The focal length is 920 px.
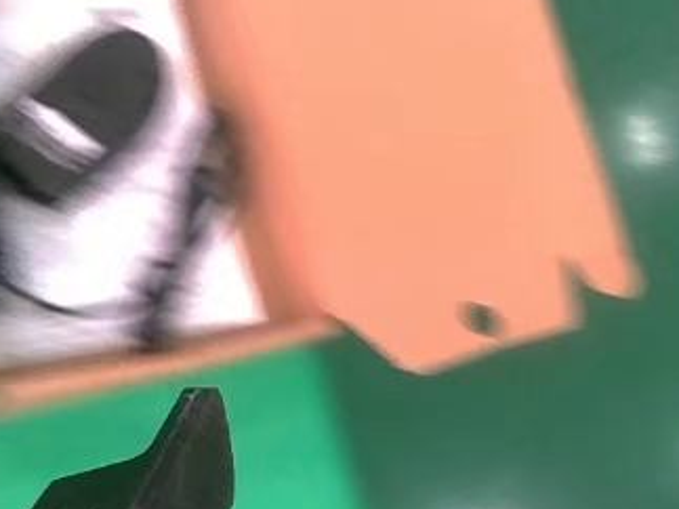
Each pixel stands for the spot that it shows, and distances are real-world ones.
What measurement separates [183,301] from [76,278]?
57 millimetres

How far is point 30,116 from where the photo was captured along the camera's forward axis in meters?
0.50

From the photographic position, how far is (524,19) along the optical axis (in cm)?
68.3

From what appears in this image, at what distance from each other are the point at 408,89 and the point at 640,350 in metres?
0.28

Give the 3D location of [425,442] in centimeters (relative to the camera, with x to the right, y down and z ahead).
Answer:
(5.5, 11.8, 56.5)

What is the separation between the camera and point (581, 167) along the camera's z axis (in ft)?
2.20

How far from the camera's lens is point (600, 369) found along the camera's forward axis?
666 millimetres

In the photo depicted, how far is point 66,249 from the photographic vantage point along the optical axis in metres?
0.49

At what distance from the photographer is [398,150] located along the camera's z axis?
58.5 centimetres

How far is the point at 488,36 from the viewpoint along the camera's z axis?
0.66 metres

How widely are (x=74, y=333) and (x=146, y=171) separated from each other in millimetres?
103

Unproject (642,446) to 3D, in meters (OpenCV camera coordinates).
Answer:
(0.230, 0.145, 0.663)

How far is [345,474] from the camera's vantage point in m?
0.53

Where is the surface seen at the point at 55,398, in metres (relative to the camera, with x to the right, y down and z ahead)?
(-0.137, 0.072, 0.464)

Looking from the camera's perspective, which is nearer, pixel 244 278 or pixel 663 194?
pixel 244 278

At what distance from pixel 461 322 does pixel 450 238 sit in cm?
5.5

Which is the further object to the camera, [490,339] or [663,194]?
[663,194]

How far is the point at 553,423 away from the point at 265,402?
0.719ft

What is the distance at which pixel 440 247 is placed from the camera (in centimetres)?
58.1

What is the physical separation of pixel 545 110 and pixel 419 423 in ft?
0.83
